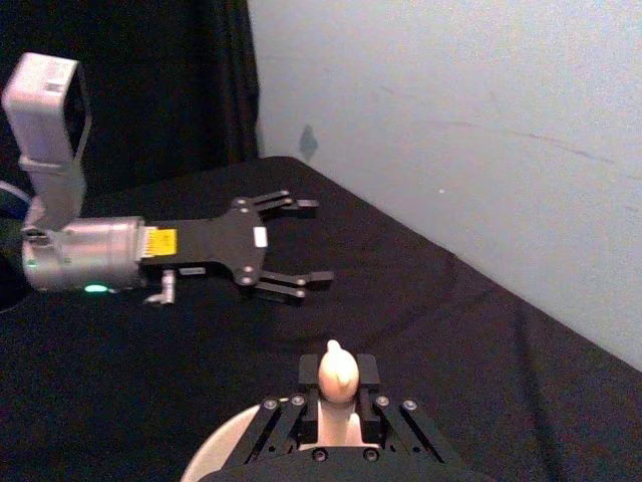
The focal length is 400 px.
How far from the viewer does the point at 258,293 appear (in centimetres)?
30.5

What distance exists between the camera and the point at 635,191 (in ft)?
1.082

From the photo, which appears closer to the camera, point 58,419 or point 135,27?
point 58,419

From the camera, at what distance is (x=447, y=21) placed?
43.0cm

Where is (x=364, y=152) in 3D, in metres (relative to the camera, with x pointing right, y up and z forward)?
(0.072, 0.141, 0.624)

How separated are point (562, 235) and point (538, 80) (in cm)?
15.2

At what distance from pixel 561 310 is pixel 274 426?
1.320 ft

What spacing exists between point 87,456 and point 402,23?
0.547m

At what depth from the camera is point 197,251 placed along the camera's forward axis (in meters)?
0.306

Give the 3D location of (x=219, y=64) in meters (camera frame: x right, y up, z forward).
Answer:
(-0.206, 0.365, 0.812)

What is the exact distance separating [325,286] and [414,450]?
0.669 feet

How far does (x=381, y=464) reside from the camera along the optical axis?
3.73 inches

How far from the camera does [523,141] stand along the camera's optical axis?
1.311 ft

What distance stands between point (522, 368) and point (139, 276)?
1.132 ft

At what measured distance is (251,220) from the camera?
330mm

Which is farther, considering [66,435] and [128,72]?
[128,72]

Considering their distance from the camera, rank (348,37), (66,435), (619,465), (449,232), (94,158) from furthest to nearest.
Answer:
(94,158) → (348,37) → (449,232) → (66,435) → (619,465)

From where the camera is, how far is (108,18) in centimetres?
72.1

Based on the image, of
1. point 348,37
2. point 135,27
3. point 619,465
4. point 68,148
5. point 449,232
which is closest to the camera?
point 68,148

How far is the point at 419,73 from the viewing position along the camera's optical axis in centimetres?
48.4

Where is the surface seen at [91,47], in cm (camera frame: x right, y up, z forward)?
(-42.2, 36.0, 72.8)

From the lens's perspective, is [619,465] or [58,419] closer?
[619,465]

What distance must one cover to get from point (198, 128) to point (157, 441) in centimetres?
72.7
